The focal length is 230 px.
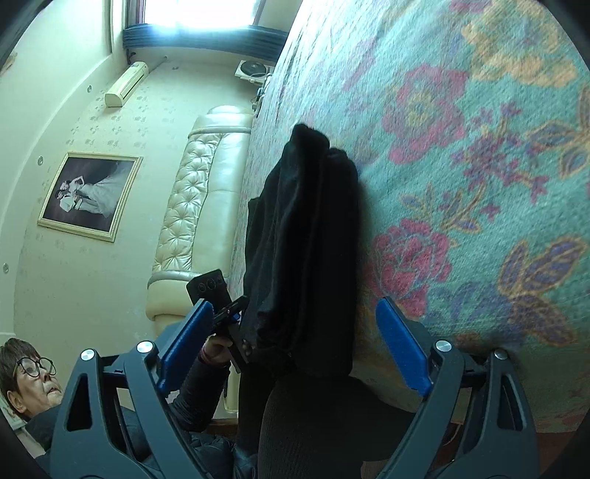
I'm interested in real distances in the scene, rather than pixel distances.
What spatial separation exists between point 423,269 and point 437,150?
0.204ft

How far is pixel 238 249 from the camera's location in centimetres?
118.8

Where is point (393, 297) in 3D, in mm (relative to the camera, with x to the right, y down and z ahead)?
(56, 34, 118)

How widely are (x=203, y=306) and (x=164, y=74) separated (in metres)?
3.683

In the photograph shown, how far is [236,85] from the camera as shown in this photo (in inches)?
94.02

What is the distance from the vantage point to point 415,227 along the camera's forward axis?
0.356ft

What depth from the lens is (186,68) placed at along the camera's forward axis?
2.325 metres

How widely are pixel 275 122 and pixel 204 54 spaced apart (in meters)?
3.040

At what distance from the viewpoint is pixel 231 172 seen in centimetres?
162.3

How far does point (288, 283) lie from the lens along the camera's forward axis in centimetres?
17.0

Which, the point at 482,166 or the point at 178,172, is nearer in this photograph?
the point at 482,166

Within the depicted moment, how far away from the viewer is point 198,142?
5.690 feet

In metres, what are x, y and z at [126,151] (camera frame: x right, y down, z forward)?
(-1.774, -0.908, 1.759)

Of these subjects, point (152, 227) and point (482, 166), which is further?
point (152, 227)

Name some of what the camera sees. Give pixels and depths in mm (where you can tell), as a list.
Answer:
- cream padded headboard (199, 206): 1541 mm
- pants (310, 240)
- bedspread (479, 184): 70 mm

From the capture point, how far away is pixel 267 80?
195.3 cm

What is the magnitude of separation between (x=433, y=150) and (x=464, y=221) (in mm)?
44

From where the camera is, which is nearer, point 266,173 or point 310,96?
point 310,96
